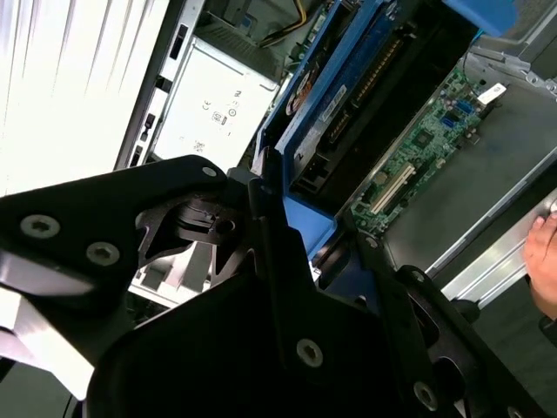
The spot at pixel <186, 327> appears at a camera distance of 2.6 inches.
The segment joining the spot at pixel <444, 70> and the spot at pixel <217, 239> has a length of 3.6 inches.
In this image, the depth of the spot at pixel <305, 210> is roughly 5.1 inches.
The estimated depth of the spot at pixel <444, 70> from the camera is 4.3 inches.
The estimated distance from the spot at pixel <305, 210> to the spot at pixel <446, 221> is 13.3 inches.
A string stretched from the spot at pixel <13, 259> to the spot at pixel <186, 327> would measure 1.3 inches.
